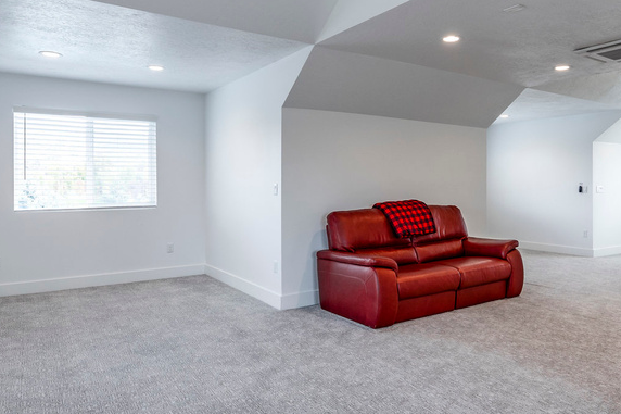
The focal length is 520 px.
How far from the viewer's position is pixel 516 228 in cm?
889

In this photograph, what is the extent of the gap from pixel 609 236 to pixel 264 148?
234 inches

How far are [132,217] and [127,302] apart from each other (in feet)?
4.43

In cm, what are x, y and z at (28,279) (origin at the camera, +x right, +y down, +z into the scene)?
(-298, 74, 636)

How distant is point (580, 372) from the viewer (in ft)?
10.6

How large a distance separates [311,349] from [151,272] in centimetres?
345

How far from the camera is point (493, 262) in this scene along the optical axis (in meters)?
5.09

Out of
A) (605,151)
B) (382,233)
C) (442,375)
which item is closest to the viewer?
(442,375)

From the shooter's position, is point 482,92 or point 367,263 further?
point 482,92

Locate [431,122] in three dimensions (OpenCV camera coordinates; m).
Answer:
(1.52, -1.06, 6.19)

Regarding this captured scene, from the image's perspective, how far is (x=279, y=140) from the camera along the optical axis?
16.9 ft

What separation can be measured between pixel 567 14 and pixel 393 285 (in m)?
2.54

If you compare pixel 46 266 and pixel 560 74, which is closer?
pixel 560 74

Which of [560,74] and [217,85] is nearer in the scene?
[560,74]

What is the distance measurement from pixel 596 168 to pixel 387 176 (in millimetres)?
4008

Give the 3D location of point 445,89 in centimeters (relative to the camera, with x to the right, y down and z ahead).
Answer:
(152, -132, 551)

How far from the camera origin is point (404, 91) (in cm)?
535

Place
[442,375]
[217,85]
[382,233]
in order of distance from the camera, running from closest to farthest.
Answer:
[442,375]
[382,233]
[217,85]

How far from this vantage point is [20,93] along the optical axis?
6173mm

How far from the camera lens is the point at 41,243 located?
20.9 feet

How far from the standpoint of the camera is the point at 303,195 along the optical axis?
17.3ft

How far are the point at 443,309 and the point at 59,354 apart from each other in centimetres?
306

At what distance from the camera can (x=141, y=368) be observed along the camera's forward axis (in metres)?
3.85
